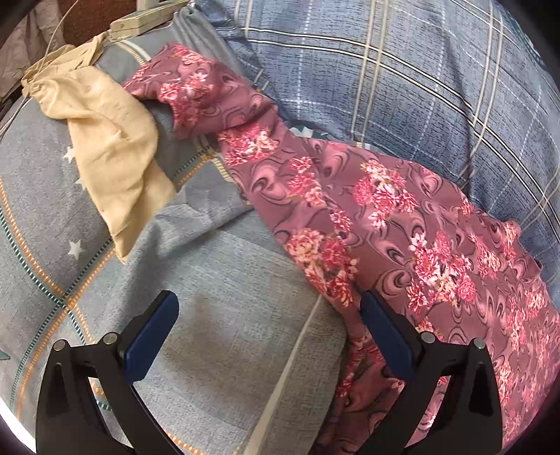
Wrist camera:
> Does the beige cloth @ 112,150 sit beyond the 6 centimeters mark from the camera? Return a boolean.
True
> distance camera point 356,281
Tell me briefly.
11.6 centimeters, roughly.
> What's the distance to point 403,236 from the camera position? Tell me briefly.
13.0 centimeters, roughly.
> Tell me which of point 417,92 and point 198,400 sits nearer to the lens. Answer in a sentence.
It's point 198,400.
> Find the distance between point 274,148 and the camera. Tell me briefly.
17.7 centimeters from the camera.
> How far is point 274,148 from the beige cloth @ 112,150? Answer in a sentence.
I'd say 13.6 centimeters.
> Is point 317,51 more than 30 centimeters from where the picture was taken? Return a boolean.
False
